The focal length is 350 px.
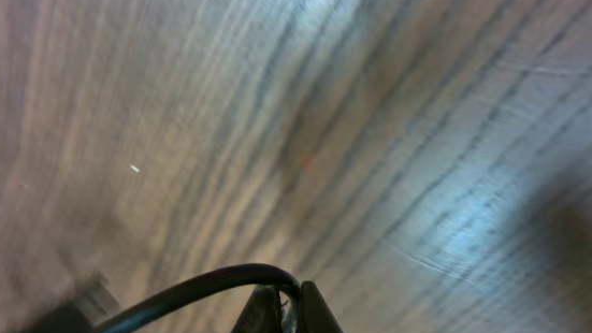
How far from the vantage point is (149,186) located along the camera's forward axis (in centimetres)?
14.7

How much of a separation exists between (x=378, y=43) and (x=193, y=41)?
0.204ft

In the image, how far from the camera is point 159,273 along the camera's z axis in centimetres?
16.6

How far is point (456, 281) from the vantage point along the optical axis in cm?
13.4

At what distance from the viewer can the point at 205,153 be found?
0.14 metres

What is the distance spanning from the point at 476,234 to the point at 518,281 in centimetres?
2.6

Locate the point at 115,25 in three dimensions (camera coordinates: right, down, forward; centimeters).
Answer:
(-6.4, -5.0, 12.4)

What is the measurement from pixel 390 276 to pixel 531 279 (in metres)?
0.05

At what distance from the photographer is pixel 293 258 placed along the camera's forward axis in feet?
0.48

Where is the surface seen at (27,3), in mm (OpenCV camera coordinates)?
(-99, -60, 128)

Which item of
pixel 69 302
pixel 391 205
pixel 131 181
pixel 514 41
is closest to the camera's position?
pixel 514 41

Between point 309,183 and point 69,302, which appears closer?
point 309,183

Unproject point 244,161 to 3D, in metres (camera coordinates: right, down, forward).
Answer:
(-0.020, -0.002, 0.134)

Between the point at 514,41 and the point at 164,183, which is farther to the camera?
the point at 164,183

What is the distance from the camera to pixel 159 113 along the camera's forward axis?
0.438ft

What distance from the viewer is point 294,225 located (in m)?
0.14

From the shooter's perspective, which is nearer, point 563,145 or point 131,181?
point 563,145

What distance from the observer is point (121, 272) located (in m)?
0.17

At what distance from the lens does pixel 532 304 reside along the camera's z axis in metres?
0.13

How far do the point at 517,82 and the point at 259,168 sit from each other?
3.53 inches

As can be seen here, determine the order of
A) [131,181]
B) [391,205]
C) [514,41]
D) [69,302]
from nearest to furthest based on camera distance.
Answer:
1. [514,41]
2. [391,205]
3. [131,181]
4. [69,302]

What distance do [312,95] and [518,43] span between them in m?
0.06
